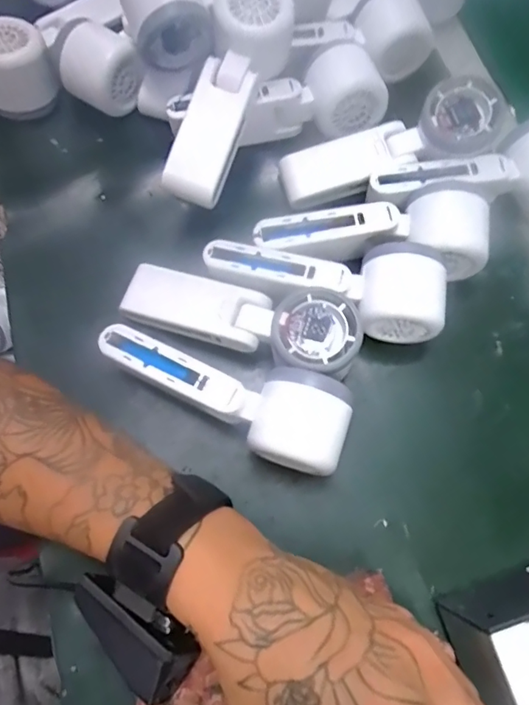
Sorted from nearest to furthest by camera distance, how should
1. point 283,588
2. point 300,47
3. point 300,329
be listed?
point 283,588
point 300,329
point 300,47

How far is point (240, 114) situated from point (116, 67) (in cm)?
10.9

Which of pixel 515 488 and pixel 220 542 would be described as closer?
pixel 220 542

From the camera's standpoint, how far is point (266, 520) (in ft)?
1.069

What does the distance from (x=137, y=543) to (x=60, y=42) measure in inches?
14.40

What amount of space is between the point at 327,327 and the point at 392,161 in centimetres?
14.9

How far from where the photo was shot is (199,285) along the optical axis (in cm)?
34.0

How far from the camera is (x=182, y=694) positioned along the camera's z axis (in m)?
0.258

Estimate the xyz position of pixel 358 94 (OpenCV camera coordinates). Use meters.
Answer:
(0.071, -0.195, 0.363)

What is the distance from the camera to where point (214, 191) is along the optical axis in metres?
0.347

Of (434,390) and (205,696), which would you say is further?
(434,390)

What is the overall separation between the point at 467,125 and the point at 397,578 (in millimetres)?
320

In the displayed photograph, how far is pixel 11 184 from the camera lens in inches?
15.15

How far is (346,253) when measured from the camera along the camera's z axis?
1.179 feet

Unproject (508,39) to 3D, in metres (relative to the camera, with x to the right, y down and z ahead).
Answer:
(0.534, -0.685, 1.040)

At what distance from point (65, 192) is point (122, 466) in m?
0.242

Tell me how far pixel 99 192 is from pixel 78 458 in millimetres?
234

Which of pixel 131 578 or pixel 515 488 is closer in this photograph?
pixel 131 578

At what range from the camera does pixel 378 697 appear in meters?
0.195

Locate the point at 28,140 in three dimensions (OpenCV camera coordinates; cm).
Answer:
(-19.6, -17.6, 40.8)

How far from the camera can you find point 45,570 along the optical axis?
30.6 cm

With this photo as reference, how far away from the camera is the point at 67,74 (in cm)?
39.1

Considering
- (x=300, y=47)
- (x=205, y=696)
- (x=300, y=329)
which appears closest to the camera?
(x=205, y=696)
